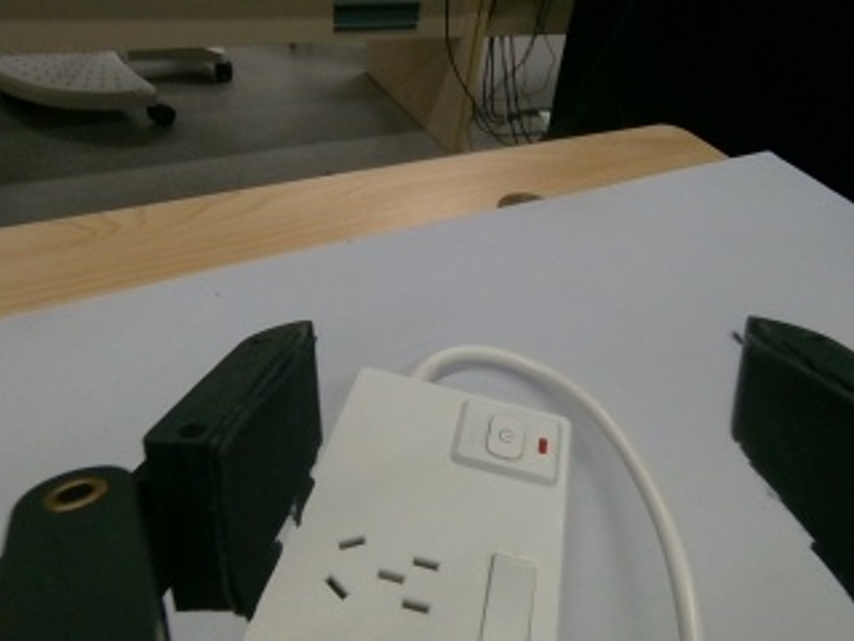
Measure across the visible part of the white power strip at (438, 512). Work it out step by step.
Real span ≈ 8.3 cm
Opposite edges: (308, 504), (564, 520)
Span in the image = √((564 − 308)² + (520 − 504)²) = 256 px
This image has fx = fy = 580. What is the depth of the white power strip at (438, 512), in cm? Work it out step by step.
Depth = focal length × real span ÷ span in the image = 580 × 8.3 ÷ 256 = 18.8 cm
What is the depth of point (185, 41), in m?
1.138
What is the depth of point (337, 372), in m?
0.252
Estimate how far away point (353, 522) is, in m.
0.179
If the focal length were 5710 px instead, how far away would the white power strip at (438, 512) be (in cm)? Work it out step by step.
Depth = focal length × real span ÷ span in the image = 5710 × 8.3 ÷ 256 = 185.1 cm
